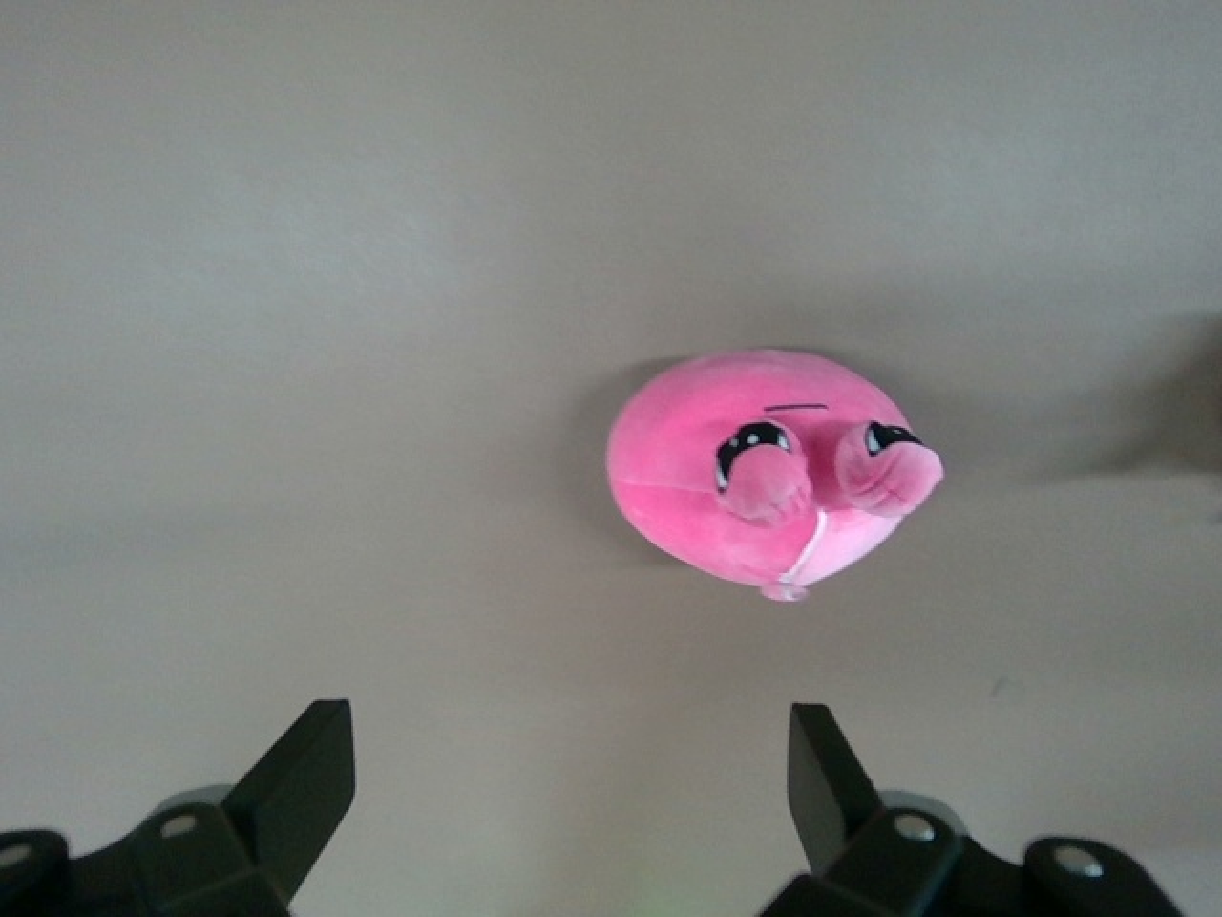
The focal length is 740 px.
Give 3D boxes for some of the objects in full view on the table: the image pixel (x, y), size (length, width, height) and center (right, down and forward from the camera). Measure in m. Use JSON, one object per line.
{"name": "pink plush toy", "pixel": [778, 472], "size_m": [0.157, 0.139, 0.201], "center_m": [0.083, 0.002, 0.441]}

